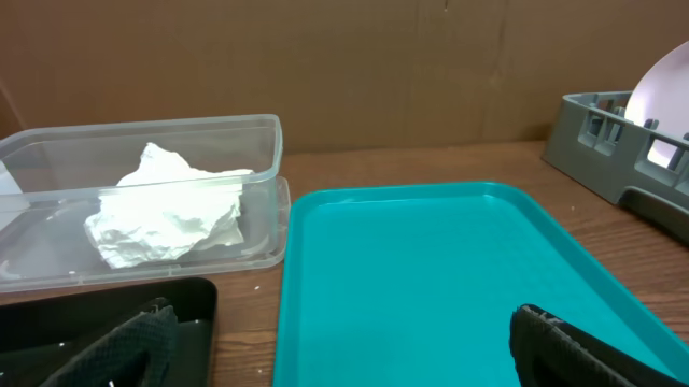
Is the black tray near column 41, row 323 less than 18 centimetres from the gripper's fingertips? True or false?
False.
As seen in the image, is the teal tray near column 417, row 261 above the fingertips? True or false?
True.
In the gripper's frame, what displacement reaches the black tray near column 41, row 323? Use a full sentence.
The TCP reaches the black tray near column 41, row 323 after a tool-frame translation of 23.7 centimetres to the left, 13.6 centimetres down and 12.7 centimetres forward.
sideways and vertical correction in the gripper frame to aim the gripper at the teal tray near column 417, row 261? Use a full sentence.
The alignment correction needed for the teal tray near column 417, row 261 in the gripper's own frame is 7.3 centimetres to the right and 14.9 centimetres down.
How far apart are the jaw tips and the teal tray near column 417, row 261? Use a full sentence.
The distance separating the teal tray near column 417, row 261 from the fingertips is 27.9 centimetres.
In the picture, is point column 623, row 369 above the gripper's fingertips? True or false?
False.
